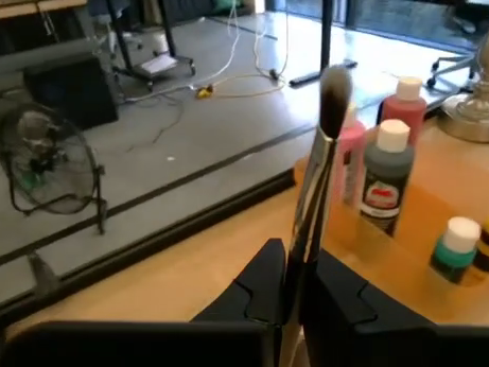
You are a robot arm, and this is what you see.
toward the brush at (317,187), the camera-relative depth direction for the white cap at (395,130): closer
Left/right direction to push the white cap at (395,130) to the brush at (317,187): left.
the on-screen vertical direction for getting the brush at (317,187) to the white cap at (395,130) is up
